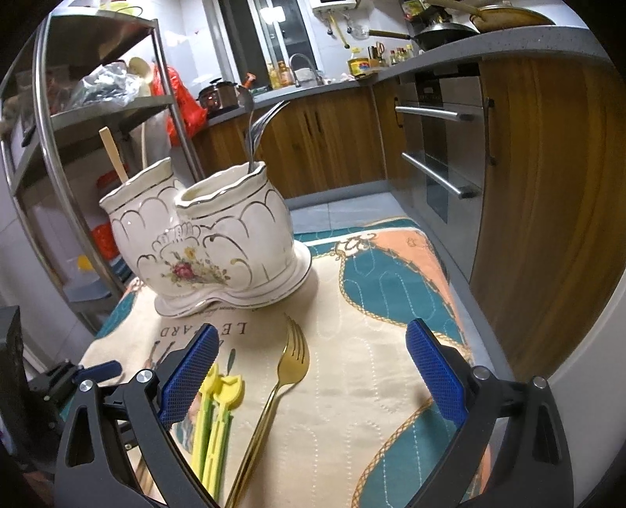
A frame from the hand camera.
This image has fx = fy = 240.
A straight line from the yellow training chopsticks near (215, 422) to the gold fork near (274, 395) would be 0.047m long.
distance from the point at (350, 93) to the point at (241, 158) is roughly 0.803m
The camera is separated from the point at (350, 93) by 1.177m.
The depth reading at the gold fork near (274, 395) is 0.141m.
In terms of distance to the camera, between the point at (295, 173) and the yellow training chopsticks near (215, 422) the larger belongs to the point at (295, 173).
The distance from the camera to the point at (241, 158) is 1.421m.
